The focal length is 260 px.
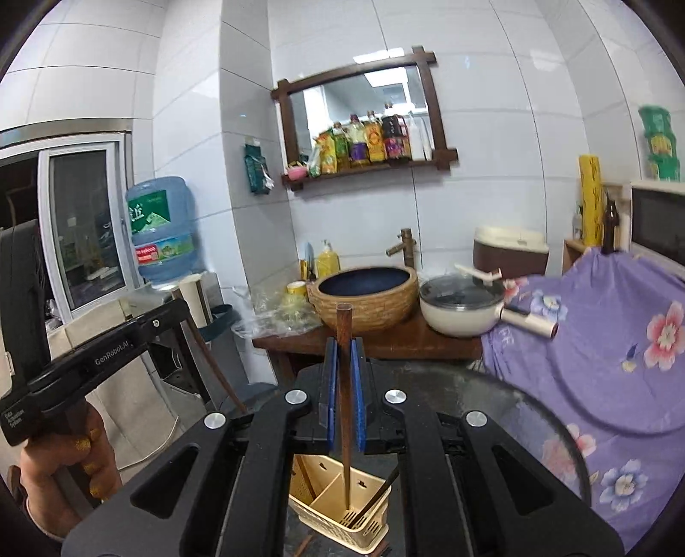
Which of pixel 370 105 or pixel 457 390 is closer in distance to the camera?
pixel 457 390

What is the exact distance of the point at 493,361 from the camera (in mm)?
631

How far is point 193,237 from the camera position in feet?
3.157

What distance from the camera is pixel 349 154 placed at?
1.006 meters

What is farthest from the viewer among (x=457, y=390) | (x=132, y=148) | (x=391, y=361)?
(x=132, y=148)

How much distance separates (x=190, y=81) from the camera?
76.0 centimetres

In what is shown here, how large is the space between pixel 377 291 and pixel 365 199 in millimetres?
405

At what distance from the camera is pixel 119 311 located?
0.815 metres

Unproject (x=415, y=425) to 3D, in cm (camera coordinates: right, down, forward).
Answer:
(2.1, 4.2, 6.3)

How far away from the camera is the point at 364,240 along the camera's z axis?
117.5 cm

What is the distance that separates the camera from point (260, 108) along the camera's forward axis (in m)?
0.983

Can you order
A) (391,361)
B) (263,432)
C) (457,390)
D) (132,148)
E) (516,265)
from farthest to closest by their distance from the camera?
(132,148) → (516,265) → (391,361) → (457,390) → (263,432)

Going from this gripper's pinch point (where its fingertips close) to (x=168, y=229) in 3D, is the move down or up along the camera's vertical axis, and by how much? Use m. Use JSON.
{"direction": "up", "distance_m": 0.208}

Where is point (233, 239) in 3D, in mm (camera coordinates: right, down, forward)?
(-401, -137, 909)

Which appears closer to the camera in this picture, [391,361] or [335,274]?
[391,361]

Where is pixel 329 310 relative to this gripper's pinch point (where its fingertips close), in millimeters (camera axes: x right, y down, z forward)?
(-40, 70, 708)

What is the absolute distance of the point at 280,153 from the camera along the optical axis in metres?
1.159

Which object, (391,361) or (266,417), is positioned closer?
(266,417)

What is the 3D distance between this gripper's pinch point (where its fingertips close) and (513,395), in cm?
54.8

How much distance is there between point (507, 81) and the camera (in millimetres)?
729

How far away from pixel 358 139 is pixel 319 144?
0.171 m

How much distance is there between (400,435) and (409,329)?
81.3cm

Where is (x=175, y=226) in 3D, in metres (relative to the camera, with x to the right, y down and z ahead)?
(-0.611, -0.186, 0.815)

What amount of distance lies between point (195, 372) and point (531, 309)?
1.145 m

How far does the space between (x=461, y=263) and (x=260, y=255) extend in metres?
0.850

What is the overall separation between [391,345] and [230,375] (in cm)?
72.2

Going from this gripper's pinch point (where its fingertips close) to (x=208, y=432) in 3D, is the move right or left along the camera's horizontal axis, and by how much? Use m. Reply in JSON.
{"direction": "left", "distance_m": 0.038}
